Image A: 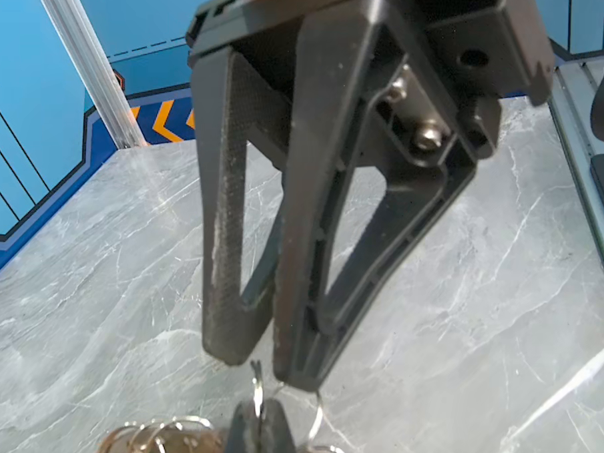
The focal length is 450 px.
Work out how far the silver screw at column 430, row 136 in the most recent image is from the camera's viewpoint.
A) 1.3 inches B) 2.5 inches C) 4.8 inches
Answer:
C
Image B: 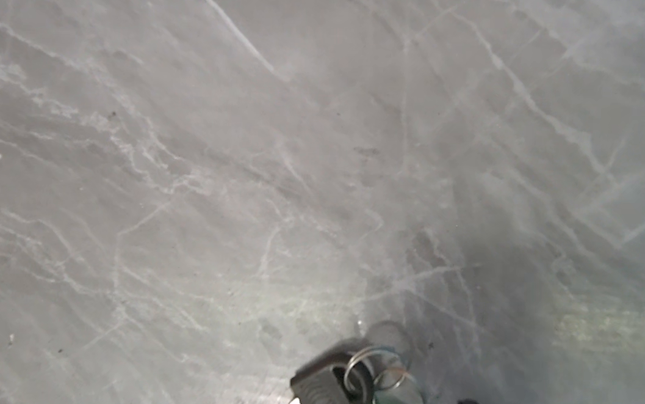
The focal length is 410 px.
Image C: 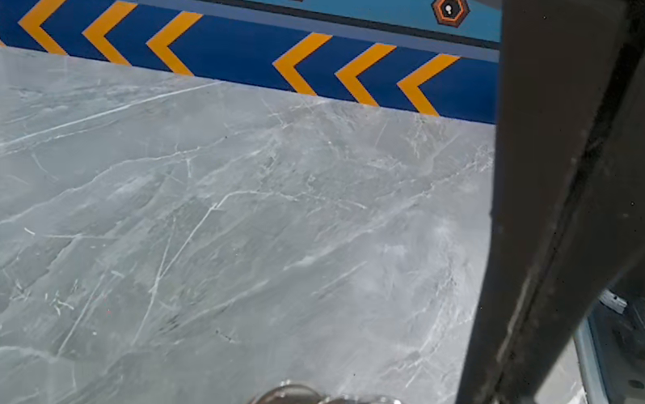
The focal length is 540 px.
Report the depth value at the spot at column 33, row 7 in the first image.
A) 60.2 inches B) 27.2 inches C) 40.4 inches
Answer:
B
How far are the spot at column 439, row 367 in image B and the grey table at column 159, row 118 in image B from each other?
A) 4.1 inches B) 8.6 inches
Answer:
A
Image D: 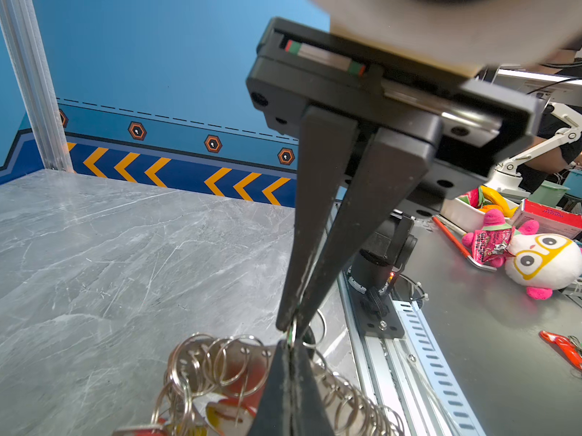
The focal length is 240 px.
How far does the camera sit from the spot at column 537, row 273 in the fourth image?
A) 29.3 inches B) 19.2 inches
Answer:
B
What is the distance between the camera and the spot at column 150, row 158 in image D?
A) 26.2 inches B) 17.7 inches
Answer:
A
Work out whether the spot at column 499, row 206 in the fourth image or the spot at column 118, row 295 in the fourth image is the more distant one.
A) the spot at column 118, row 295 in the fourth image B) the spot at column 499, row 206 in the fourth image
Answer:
B
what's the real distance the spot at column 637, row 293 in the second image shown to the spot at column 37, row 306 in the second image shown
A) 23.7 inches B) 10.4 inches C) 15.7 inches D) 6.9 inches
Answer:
D
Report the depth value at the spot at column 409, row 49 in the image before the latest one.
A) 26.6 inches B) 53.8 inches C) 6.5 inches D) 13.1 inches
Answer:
A
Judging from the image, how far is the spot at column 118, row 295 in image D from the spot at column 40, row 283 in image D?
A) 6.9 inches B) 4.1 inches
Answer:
B
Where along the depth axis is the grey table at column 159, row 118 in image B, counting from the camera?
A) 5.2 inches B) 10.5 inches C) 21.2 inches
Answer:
A
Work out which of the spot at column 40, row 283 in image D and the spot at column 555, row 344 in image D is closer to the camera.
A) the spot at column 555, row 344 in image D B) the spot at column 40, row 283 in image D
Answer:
B
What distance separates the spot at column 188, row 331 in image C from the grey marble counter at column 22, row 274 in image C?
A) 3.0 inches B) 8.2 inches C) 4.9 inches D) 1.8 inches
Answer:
C
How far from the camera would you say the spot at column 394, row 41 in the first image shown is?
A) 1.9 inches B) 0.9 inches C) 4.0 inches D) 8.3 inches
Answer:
C
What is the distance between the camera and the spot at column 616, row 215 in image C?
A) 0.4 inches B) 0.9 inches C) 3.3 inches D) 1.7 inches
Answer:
C
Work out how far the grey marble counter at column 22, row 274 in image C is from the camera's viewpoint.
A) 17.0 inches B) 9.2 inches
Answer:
A
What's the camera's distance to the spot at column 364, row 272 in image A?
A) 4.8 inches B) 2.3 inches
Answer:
A
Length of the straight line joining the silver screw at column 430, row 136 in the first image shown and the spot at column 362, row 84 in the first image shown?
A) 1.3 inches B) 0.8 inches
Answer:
A
